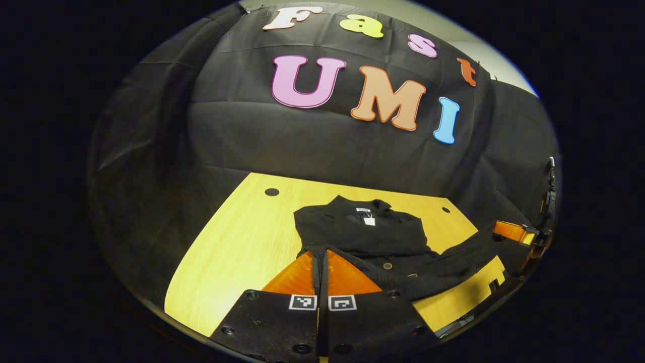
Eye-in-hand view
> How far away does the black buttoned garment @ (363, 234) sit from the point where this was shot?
0.366 meters
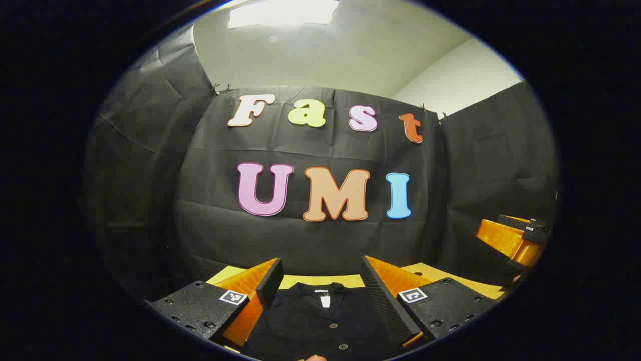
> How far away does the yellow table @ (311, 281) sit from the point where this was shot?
0.583 meters
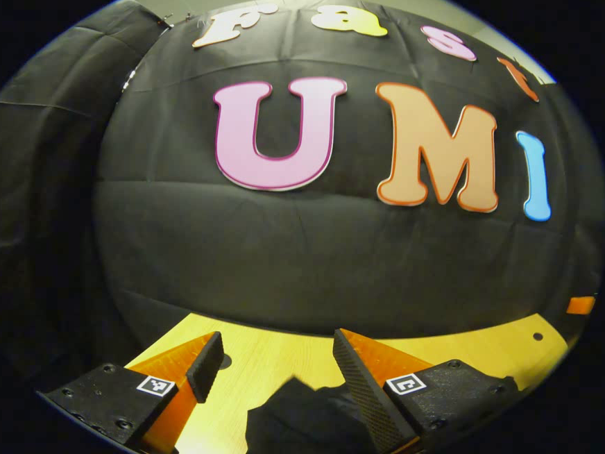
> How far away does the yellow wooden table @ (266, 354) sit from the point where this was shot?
0.325 meters
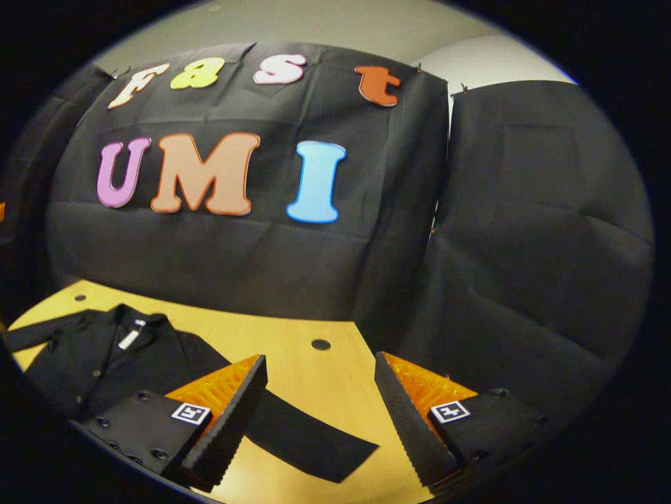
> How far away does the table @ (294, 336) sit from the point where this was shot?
0.582 meters
